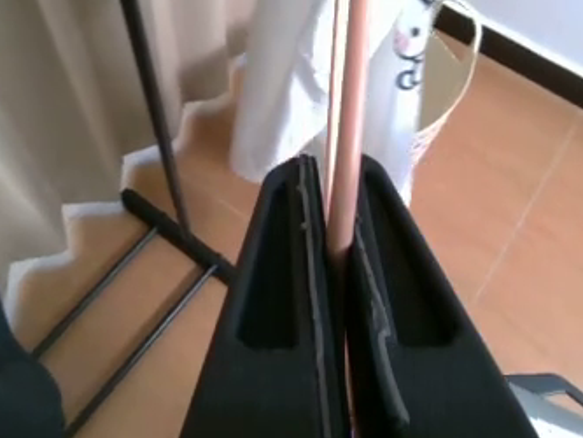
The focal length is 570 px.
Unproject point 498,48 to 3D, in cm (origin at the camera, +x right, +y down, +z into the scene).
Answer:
(55.6, -46.2, 153.8)

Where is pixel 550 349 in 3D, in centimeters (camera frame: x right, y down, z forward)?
(54.1, 27.2, 121.6)

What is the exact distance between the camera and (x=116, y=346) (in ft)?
3.806

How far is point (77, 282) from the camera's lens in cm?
120.7

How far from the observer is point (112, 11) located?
3.144 ft

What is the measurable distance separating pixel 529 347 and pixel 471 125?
59.2 cm

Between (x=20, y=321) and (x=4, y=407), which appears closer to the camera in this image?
(x=4, y=407)

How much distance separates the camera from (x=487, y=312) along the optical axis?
1.251 m

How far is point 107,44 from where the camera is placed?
3.336 ft

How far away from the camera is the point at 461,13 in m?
1.535

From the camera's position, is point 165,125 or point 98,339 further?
point 98,339

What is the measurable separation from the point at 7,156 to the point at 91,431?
538 millimetres

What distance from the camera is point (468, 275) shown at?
1.294 metres

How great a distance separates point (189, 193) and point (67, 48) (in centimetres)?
49.9

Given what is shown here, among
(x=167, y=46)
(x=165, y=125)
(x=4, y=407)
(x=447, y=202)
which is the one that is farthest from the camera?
(x=447, y=202)

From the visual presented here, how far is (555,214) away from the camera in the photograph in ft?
4.516

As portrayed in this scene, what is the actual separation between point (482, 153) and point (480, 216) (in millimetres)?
189

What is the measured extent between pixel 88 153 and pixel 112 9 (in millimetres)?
284

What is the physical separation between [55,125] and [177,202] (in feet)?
0.838

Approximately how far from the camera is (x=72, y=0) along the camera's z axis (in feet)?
2.991

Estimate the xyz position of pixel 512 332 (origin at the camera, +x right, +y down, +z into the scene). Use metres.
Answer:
(0.466, 0.239, 1.230)

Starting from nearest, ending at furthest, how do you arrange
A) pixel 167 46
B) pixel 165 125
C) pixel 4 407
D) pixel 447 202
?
pixel 4 407, pixel 165 125, pixel 167 46, pixel 447 202

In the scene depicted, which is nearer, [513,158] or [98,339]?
[98,339]
